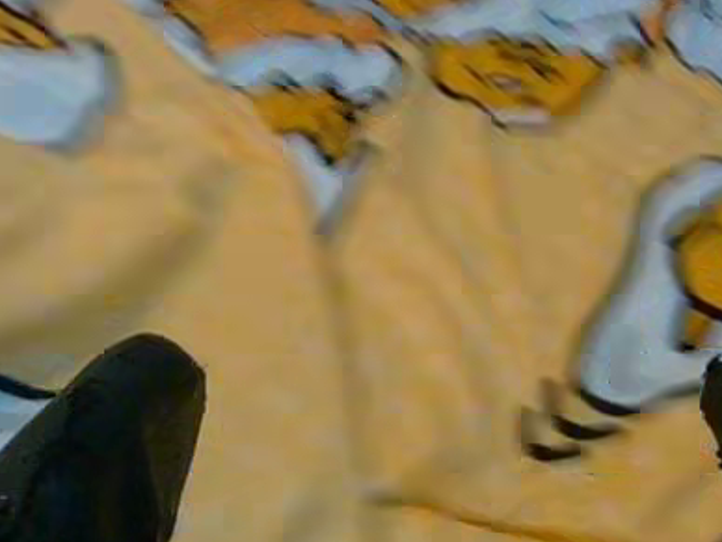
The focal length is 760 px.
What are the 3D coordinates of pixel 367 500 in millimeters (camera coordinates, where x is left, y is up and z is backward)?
(-2, -84, -273)

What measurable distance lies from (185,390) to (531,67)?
0.469 m

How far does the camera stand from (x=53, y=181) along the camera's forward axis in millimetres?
387

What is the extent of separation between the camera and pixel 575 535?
26.7 cm

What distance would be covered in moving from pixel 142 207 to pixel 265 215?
0.059 meters

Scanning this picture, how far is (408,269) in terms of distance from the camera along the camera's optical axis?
0.363 m

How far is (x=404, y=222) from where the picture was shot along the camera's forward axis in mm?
388

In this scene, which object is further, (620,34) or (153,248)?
(620,34)

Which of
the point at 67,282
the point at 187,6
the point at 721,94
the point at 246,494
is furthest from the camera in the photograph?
the point at 187,6

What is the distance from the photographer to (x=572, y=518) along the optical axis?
272 millimetres

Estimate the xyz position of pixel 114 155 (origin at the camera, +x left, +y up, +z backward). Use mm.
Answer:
(128, 59, -405)

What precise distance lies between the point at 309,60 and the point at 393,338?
0.266 meters

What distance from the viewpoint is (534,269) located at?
0.360 m

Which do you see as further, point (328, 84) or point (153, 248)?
point (328, 84)

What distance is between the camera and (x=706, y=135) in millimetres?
448

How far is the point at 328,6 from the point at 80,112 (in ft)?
0.863

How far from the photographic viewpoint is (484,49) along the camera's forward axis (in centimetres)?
53.8

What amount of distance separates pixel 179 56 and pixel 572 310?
0.284m

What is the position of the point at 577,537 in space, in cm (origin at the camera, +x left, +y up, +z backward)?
(-7.8, -9.7, -26.6)

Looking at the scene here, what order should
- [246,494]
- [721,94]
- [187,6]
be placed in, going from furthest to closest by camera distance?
[187,6] → [721,94] → [246,494]

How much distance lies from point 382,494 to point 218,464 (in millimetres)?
60

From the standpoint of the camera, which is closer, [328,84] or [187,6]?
[328,84]

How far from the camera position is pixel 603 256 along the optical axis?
364mm
